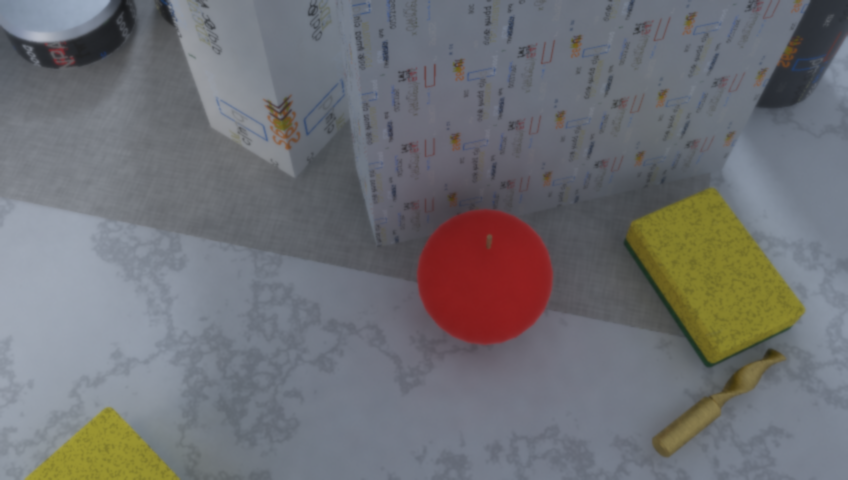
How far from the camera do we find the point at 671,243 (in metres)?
0.493

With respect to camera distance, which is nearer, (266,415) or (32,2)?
(266,415)

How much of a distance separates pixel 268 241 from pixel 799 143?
13.20 inches

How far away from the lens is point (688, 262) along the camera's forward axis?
1.598 ft

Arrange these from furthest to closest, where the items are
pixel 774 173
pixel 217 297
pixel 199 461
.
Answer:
pixel 774 173, pixel 217 297, pixel 199 461

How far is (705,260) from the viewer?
0.488 m

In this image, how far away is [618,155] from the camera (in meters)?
0.498

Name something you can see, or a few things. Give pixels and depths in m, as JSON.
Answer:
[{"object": "sponge", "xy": [712, 276], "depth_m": 0.483}]

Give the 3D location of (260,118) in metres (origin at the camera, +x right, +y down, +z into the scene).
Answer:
(-0.094, -0.070, 0.507)

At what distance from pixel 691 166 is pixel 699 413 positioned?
0.153 metres

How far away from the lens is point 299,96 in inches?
19.50

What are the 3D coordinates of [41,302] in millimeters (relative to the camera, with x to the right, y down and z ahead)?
(-218, 36, 505)

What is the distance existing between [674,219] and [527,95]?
131 mm

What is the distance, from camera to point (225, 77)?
19.42 inches

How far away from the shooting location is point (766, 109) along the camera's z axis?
1.870 ft

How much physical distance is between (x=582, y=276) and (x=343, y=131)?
6.92 inches

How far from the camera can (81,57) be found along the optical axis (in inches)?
22.64

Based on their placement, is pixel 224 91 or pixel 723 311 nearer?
pixel 723 311
